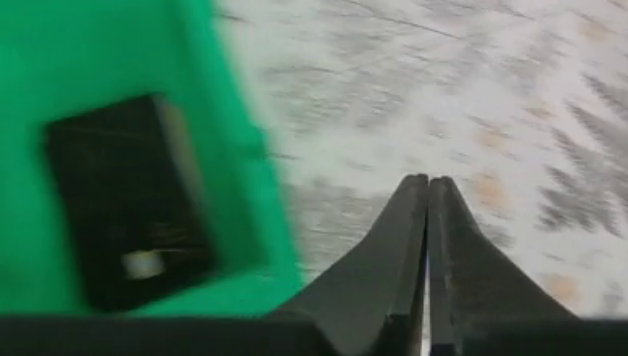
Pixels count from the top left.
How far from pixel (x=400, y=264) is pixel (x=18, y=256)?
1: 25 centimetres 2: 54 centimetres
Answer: 1
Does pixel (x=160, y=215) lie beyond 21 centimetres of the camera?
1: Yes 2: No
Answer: 1
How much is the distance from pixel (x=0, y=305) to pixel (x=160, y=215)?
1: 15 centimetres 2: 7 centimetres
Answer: 2
